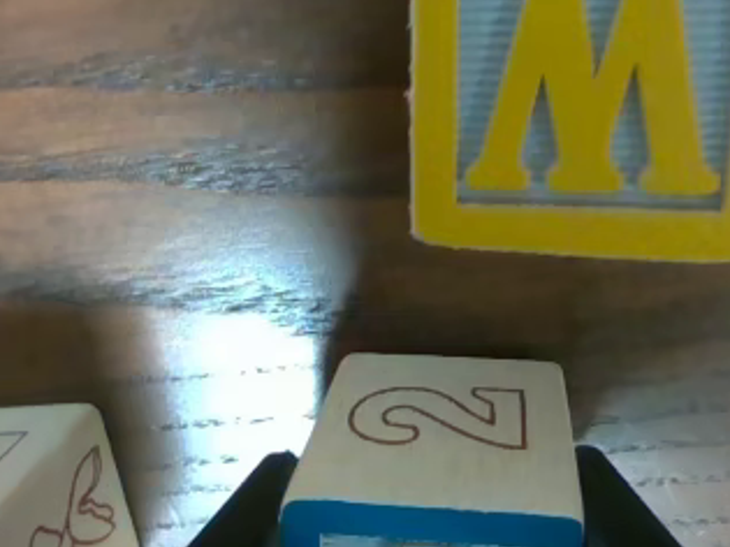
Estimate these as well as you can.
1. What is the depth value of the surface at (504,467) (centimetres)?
Roughly 8.0 centimetres from the viewpoint.
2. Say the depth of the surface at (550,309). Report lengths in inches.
That's 3.9 inches.
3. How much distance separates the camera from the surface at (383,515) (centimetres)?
Its depth is about 7.6 centimetres.
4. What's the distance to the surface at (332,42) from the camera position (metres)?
About 0.091 metres.
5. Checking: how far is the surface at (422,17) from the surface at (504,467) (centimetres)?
It comes to 4.7 centimetres.
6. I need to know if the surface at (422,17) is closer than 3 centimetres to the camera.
Nope
